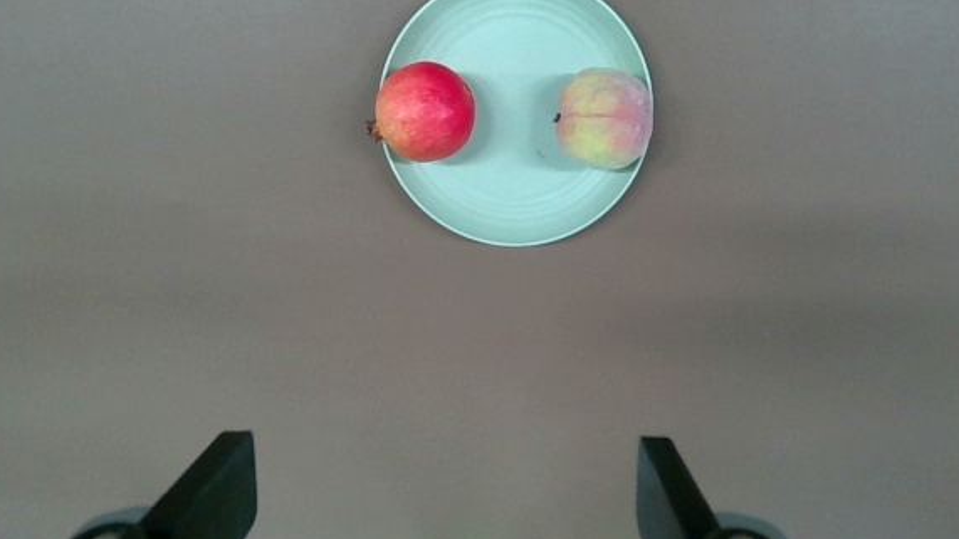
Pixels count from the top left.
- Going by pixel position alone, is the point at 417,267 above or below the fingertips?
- above
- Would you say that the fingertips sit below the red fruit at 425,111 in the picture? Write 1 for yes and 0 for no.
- 1
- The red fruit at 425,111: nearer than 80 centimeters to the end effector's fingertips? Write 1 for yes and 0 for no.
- 1
